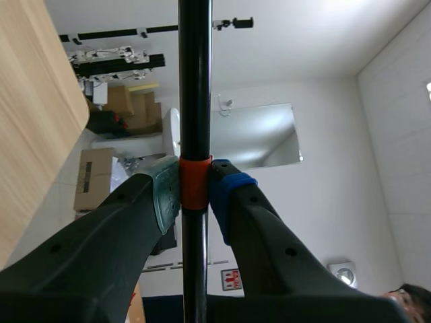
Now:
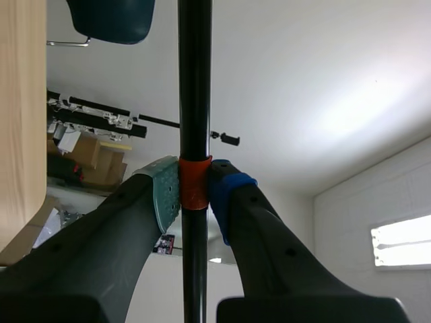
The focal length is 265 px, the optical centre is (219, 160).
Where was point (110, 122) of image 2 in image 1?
[128, 60]
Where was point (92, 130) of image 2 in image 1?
[116, 76]
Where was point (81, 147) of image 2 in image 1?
[113, 97]
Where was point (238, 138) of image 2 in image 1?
[251, 19]
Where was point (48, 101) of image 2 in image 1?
[68, 58]
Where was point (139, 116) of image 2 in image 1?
[147, 30]
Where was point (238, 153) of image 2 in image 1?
[262, 53]
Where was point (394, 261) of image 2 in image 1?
out of view
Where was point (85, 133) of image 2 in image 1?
[111, 82]
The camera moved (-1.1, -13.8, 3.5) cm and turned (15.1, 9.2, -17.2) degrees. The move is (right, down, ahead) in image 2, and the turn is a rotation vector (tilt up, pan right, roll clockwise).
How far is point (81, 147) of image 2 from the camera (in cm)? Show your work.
Same point in image 1: (113, 97)
Lens distortion: small
Without the rotation = (113, 97) rotated by (-15.1, -9.2, 17.2) degrees = (81, 129)
Shift in y = 129 - 147 = -18 px
Pixels from centre = 129 - 160 = -31 px
Depth = (focal length * move down - pixels from centre * move ahead) / shift = (265 * (-13.8) - (-31) * 3.5) / (-18) = (-3657 - (-108.5)) / (-18) = -3548.5 / (-18) = 197.1 cm
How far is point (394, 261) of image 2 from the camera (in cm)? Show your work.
Same point in image 1: out of view, so can't triangulate
Depth by eye ~ 165.1 cm
